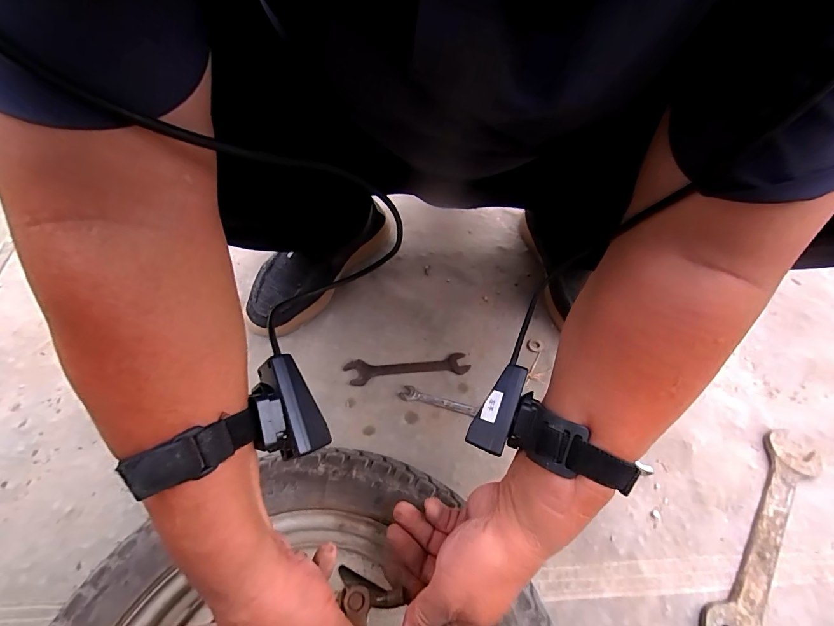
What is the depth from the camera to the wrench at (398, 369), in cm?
51.2
